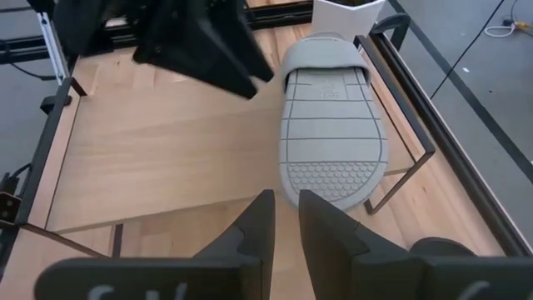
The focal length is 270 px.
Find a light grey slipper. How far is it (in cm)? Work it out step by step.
Position in the image: (334, 148)
Endpoints: (281, 119), (380, 122)
Span in the image = √((380 - 281)² + (122 - 119)²) = 99 px
Actual span ≈ 9.6 cm
Depth = focal length · actual span / span in the image = 270 · 9.6 / 99 = 26.2 cm
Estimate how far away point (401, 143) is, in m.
0.318
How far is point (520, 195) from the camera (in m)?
1.358
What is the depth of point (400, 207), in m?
0.431
